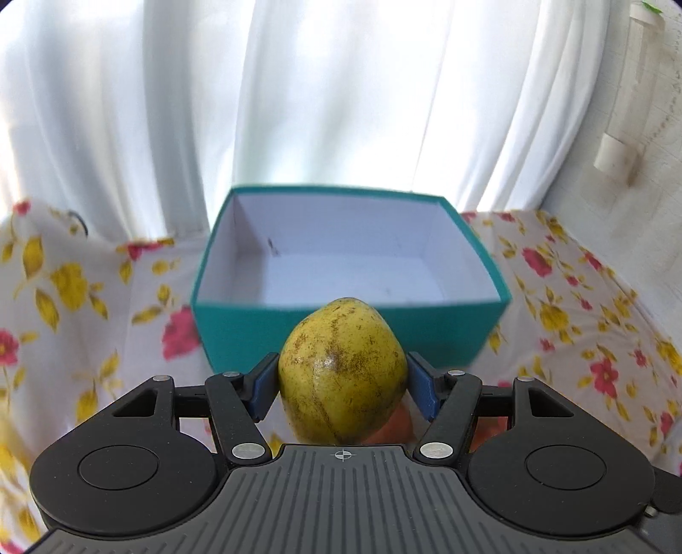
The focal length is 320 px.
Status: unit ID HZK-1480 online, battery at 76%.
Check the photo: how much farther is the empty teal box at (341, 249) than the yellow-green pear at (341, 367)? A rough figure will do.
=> approx. 354 millimeters
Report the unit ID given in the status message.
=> The unit ID is HZK-1480.
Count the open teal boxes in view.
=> One.
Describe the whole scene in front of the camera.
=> A dark gripper holds a yellow-green fruit with brown speckles in front of an open teal box with a white interior. The box rests on a white cloth printed with red and yellow flowers, and some reddish round items are partly hidden behind the fruit. White curtains hang in the background, with a pale tube-shaped object on the wall at the right.
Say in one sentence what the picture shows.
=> A gripper is holding a speckled yellow-green fruit in front of an empty teal box on a floral cloth.
